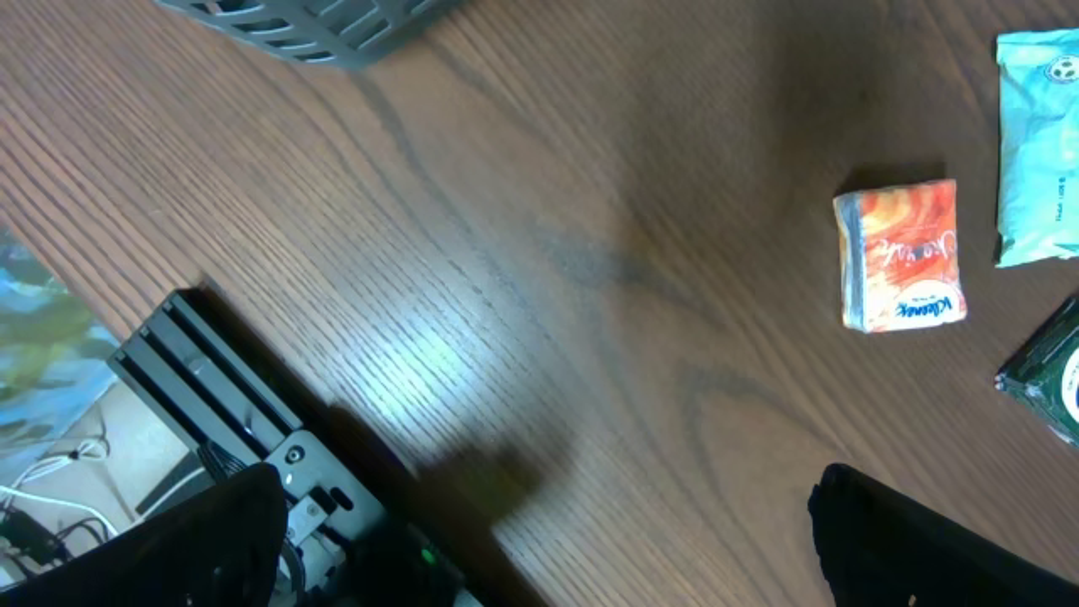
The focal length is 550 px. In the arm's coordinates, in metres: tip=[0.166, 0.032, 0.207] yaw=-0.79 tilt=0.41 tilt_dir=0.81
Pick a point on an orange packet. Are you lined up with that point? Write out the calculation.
Orange packet: at (897, 220)
Going straight down, the gripper lands at: (547, 343)
Gap right in the picture ≈ 0.173 m
Gap up in the picture ≈ 0.068 m
Picture right, in the arm's axes = (cos(yaw), sin(yaw)) = (cos(-0.79), sin(-0.79)) = (0.704, -0.710)
Picture up, in the arm's axes = (-sin(yaw), cos(yaw)) = (0.710, 0.704)
Move = gap right × picture right + gap up × picture up = 0.173 × (0.704, -0.710) + 0.068 × (0.710, 0.704) = (0.170, -0.075) m
Goal = tip + move = (0.166, 0.032) + (0.170, -0.075) = (0.336, -0.043) m
Length of the move = √(0.170² + (-0.075)²) = 0.186 m
Lined up (within 0.02 m)? 0.186 ≥ 0.02, so no
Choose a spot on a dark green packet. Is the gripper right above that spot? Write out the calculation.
Dark green packet: at (1039, 371)
Going straight down, the gripper lands at: (547, 343)
Gap right in the picture ≈ 0.260 m
Gap up in the picture ≈ -0.010 m
Picture right, in the arm's axes = (cos(yaw), sin(yaw)) = (cos(-0.79), sin(-0.79)) = (0.704, -0.710)
Picture up, in the arm's axes = (-sin(yaw), cos(yaw)) = (0.710, 0.704)
Move = gap right × picture right + gap up × picture up = 0.260 × (0.704, -0.710) + (-0.010) × (0.710, 0.704) = (0.176, -0.192) m
Goal = tip + move = (0.166, 0.032) + (0.176, -0.192) = (0.342, -0.160) m
Length of the move = √(0.176² + (-0.192)²) = 0.260 m
Lined up (within 0.02 m)? 0.260 ≥ 0.02, so no
